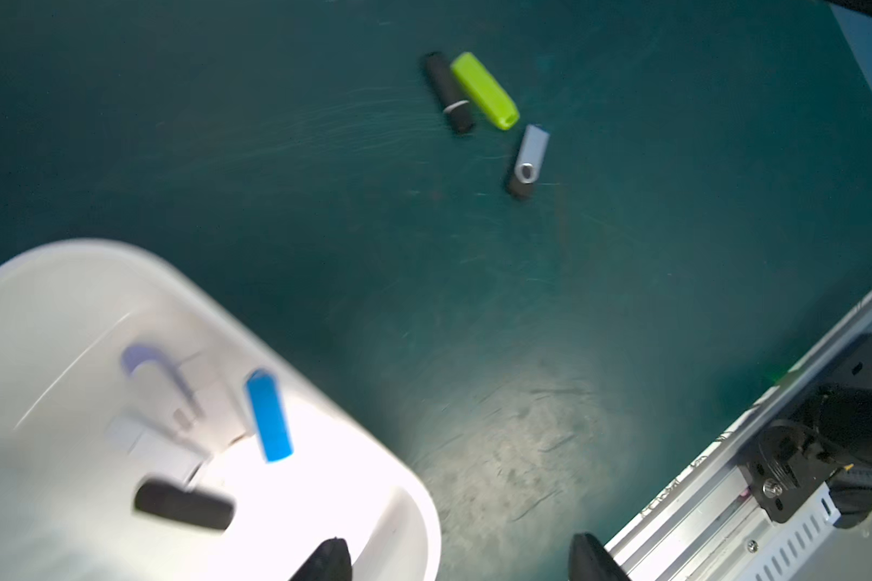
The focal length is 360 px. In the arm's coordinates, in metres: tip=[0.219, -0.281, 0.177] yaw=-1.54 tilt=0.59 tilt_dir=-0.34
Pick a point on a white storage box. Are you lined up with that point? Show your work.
White storage box: pixel (32, 298)
Going straight down, the gripper lands at: (408, 417)
Gap right in the image ≈ -0.177 m
Gap up in the image ≈ 0.066 m
Image right, in the arm's axes = (cos(yaw), sin(yaw)) = (cos(-1.54), sin(-1.54)) = (0.031, -1.000)
Image up, in the arm's axes = (-sin(yaw), cos(yaw)) = (1.000, 0.031)
Move = gap right × image right + gap up × image up = -0.177 × (0.031, -1.000) + 0.066 × (1.000, 0.031) = (0.061, 0.179) m
Target = tip + move = (0.219, -0.281) + (0.061, 0.179) = (0.280, -0.102) m
Length of the move = √(0.061² + 0.179²) = 0.189 m
Lined up (within 0.02 m)? 0.189 ≥ 0.02, so no
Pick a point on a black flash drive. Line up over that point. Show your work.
Black flash drive: pixel (184, 504)
Going straight down, the gripper lands at: (408, 417)
Gap right in the image ≈ -0.133 m
Gap up in the image ≈ -0.043 m
Image right, in the arm's axes = (cos(yaw), sin(yaw)) = (cos(-1.54), sin(-1.54)) = (0.031, -1.000)
Image up, in the arm's axes = (-sin(yaw), cos(yaw)) = (1.000, 0.031)
Move = gap right × image right + gap up × image up = -0.133 × (0.031, -1.000) + (-0.043) × (1.000, 0.031) = (-0.047, 0.132) m
Target = tip + move = (0.219, -0.281) + (-0.047, 0.132) = (0.172, -0.149) m
Length of the move = √((-0.047)² + 0.132²) = 0.140 m
Already lined up (within 0.02 m)? 0.140 ≥ 0.02, so no
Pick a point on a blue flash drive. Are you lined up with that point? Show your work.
Blue flash drive: pixel (268, 414)
Going straight down, the gripper lands at: (408, 417)
Gap right in the image ≈ -0.088 m
Gap up in the image ≈ 0.006 m
Image right, in the arm's axes = (cos(yaw), sin(yaw)) = (cos(-1.54), sin(-1.54)) = (0.031, -1.000)
Image up, in the arm's axes = (-sin(yaw), cos(yaw)) = (1.000, 0.031)
Move = gap right × image right + gap up × image up = -0.088 × (0.031, -1.000) + 0.006 × (1.000, 0.031) = (0.003, 0.088) m
Target = tip + move = (0.219, -0.281) + (0.003, 0.088) = (0.222, -0.193) m
Length of the move = √(0.003² + 0.088²) = 0.088 m
Lined up (within 0.02 m)? 0.088 ≥ 0.02, so no
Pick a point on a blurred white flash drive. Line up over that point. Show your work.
Blurred white flash drive: pixel (162, 398)
Going straight down, the gripper lands at: (408, 417)
Gap right in the image ≈ -0.148 m
Gap up in the image ≈ 0.017 m
Image right, in the arm's axes = (cos(yaw), sin(yaw)) = (cos(-1.54), sin(-1.54)) = (0.031, -1.000)
Image up, in the arm's axes = (-sin(yaw), cos(yaw)) = (1.000, 0.031)
Move = gap right × image right + gap up × image up = -0.148 × (0.031, -1.000) + 0.017 × (1.000, 0.031) = (0.012, 0.149) m
Target = tip + move = (0.219, -0.281) + (0.012, 0.149) = (0.231, -0.132) m
Length of the move = √(0.012² + 0.149²) = 0.149 m
Already lined up (within 0.02 m)? 0.149 ≥ 0.02, so no
